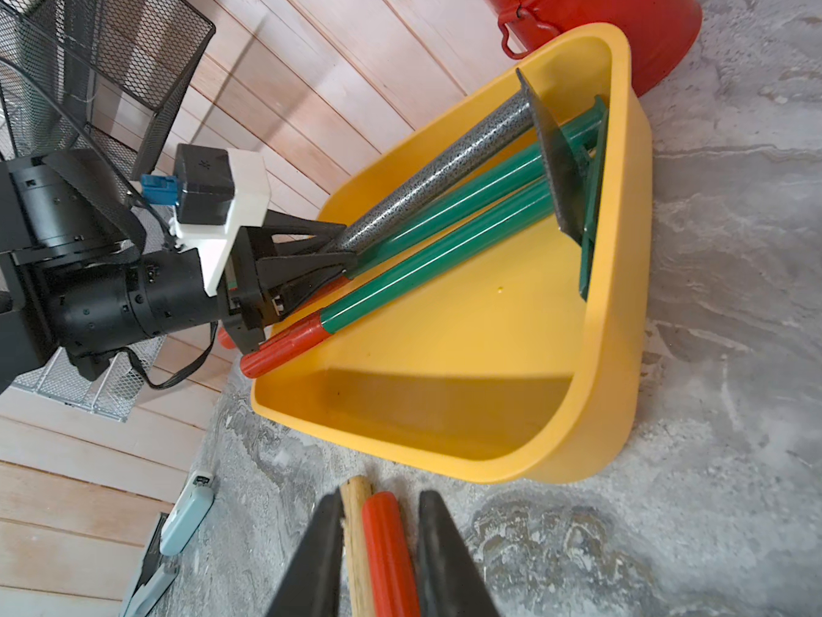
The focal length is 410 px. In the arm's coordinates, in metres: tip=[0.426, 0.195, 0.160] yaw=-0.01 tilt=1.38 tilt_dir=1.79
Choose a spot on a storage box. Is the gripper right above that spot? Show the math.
Storage box: at (622, 252)
Spot straight below the gripper: (667, 611)
Gap right in the picture ≈ 0.058 m (measured in the arm's xy plane; from this camera angle, the point appears left of the landing spot)
Gap up in the picture ≈ 0.100 m
Picture right, in the arm's axes = (cos(yaw), sin(yaw)) = (cos(-0.01), sin(-0.01)) = (1.000, -0.010)
Picture up, in the arm's axes = (-sin(yaw), cos(yaw)) = (0.010, 1.000)
Move = gap right × picture right + gap up × picture up = 0.058 × (1.000, -0.010) + 0.100 × (0.010, 1.000) = (0.059, 0.099) m
Goal = tip + move = (0.426, 0.195) + (0.059, 0.099) = (0.485, 0.294) m
Distance to move = √(0.059² + 0.099²) = 0.115 m
Lined up (within 0.02 m)? 0.115 ≥ 0.02, so no
